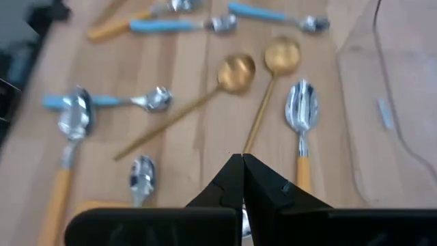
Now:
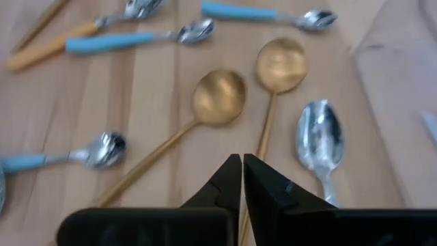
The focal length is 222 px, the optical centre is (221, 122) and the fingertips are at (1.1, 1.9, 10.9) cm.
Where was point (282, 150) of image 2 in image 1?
[275, 114]
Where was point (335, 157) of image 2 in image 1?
[310, 121]
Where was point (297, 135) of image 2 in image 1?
[286, 104]
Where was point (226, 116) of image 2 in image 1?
[239, 86]
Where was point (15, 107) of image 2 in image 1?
[94, 65]
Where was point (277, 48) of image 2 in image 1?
[281, 42]
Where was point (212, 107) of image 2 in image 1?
[230, 79]
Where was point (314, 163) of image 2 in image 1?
[295, 124]
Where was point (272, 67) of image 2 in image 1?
[276, 56]
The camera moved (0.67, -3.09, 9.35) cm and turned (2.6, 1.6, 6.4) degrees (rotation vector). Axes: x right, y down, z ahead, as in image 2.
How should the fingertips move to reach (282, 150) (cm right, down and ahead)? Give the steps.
Match in image 1: (275, 114)
Lens distortion: small
With the camera's turn undone = (275, 114) rotated by (-2.6, -1.6, -6.4) degrees = (268, 118)
Disparity in y = 118 − 150 = -32 px
Pixels from centre = 118 − 122 = -4 px
Depth = (focal length × move down − pixels from centre × move ahead) ÷ disparity = (222 × (-3.09) − (-4) × 9.35) ÷ (-32) = (-685.98 − (-37.4)) ÷ (-32) = -648.58 ÷ (-32) = 20.3 cm
Right of the camera = (x − centre x) × depth ÷ focal length = (282 − 221) × 20.3 ÷ 222 = 5.6 cm
Down from the camera = (y − centre y) × depth ÷ focal length = (150 − 122) × 20.3 ÷ 222 = 2.6 cm
Offset = (right, down, depth) − fingertips = (5.6, 2.6, 20.3) − (1.1, 1.9, 10.9) = (4.5, 0.7, 9.4) cm
If I closed now, would that point be between the fingertips? no
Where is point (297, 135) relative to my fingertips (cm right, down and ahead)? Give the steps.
Match in image 1: (286, 104)
Lens distortion: small
With the camera's turn undone = (286, 104) rotated by (-2.6, -1.6, -6.4) degrees = (277, 107)
Disparity in y = 107 − 135 = -28 px
Pixels from centre = 107 − 122 = -15 px
Depth = (focal length × move down − pixels from centre × move ahead) ÷ disparity = (222 × (-3.09) − (-15) × 9.35) ÷ (-28) = (-685.98 − (-140.25)) ÷ (-28) = -545.73 ÷ (-28) = 19.5 cm
Right of the camera = (x − centre x) × depth ÷ focal length = (297 − 221) × 19.5 ÷ 222 = 6.7 cm
Down from the camera = (y − centre y) × depth ÷ focal length = (135 − 122) × 19.5 ÷ 222 = 1.1 cm
Offset = (right, down, depth) − fingertips = (6.7, 1.1, 19.5) − (1.1, 1.9, 10.9) = (5.6, -0.8, 8.6) cm
If I closed now, would that point be between the fingertips? no
